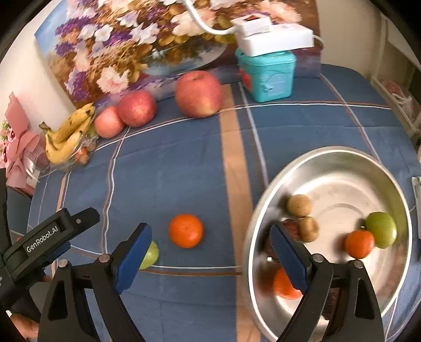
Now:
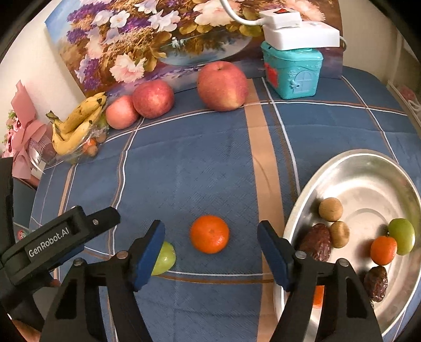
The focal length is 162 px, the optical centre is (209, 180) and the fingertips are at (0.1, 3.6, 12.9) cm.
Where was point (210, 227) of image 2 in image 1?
[185, 224]
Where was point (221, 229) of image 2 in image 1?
[195, 225]
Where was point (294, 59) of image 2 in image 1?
[265, 64]
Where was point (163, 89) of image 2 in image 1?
[145, 99]
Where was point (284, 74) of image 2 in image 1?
[256, 79]
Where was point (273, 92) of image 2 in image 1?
[248, 96]
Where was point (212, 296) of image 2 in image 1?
[193, 288]
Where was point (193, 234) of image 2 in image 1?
[171, 231]
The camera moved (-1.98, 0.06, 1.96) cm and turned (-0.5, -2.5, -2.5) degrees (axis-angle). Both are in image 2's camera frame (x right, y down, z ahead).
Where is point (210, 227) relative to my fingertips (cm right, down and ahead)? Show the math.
Same point in image 1: (185, 224)
Lens distortion: small
Corrected for the turn = (185, 224) rotated by (0.5, 2.5, 2.5) degrees = (190, 221)
Disparity in x = 190 - 210 = -20 px
Pixels from centre = 190 - 209 = -19 px
Depth = (focal length · move right - pixels from centre · move ahead) / disparity = (162 · (-1.98) - (-19) · 1.96) / (-20) = (-320.76 - (-37.24)) / (-20) = -283.52 / (-20) = 14.2 cm
Right of the camera = (x - centre x) · depth / focal length = (210 - 209) · 14.2 / 162 = 0.1 cm
Down from the camera = (y - centre y) · depth / focal length = (227 - 180) · 14.2 / 162 = 4.1 cm
From the fingertips = (right, down, depth) - fingertips = (0.1, 4.1, 14.2) - (0.1, 3.6, 12.9) = (0.0, 0.5, 1.3) cm
Is that point where the fingertips would close? maybe
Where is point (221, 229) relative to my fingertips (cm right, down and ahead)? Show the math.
Same point in image 1: (195, 225)
Lens distortion: small
Corrected for the turn = (195, 225) rotated by (0.5, 2.5, 2.5) degrees = (200, 223)
Disparity in x = 200 - 221 = -21 px
Pixels from centre = 200 - 209 = -9 px
Depth = (focal length · move right - pixels from centre · move ahead) / disparity = (162 · (-1.98) - (-9) · 1.96) / (-21) = (-320.76 - (-17.64)) / (-21) = -303.12 / (-21) = 14.4 cm
Right of the camera = (x - centre x) · depth / focal length = (221 - 209) · 14.4 / 162 = 1.1 cm
Down from the camera = (y - centre y) · depth / focal length = (229 - 180) · 14.4 / 162 = 4.4 cm
From the fingertips = (right, down, depth) - fingertips = (1.1, 4.4, 14.4) - (0.1, 3.6, 12.9) = (1.0, 0.8, 1.5) cm
Is that point where the fingertips would close? maybe
